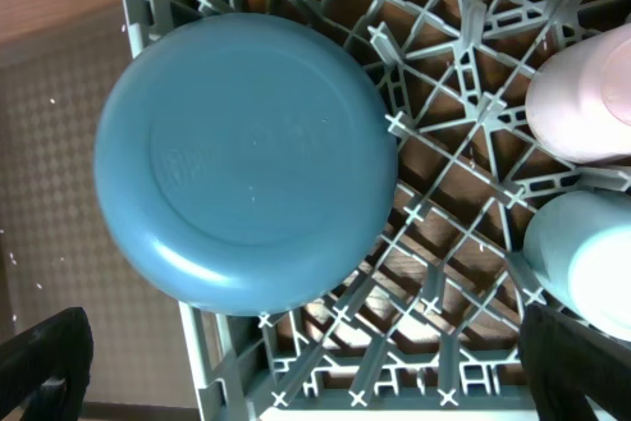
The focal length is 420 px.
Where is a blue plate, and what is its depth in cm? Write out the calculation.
Pixel: (245, 163)
Edge pixels: (95, 164), (396, 164)
Size in pixels = 396 - 95 = 301 px
True size ≈ 18.0 cm
Depth = focal length × true size / size in pixels = 420 × 18.0 / 301 = 25.1 cm
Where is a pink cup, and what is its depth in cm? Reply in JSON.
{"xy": [623, 96], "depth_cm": 18.6}
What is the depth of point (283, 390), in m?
0.275
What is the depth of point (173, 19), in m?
0.324
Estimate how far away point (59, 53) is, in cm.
43.0
